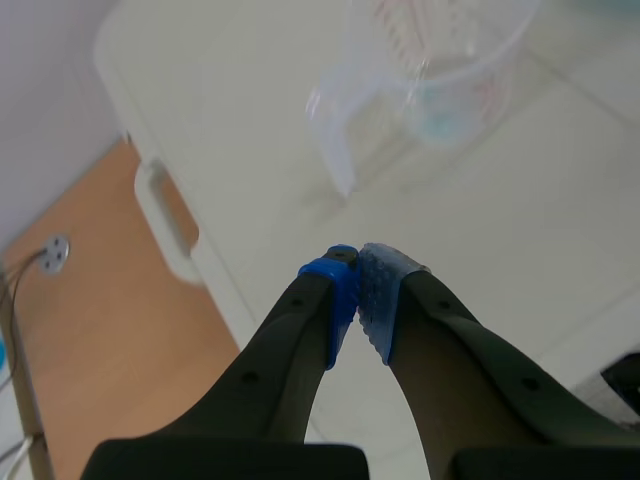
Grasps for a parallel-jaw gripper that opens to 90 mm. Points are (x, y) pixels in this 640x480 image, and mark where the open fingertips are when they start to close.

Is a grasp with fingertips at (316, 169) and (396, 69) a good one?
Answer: Yes

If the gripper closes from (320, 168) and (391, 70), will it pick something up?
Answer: Yes

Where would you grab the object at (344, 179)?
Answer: [[308, 113], [382, 160]]

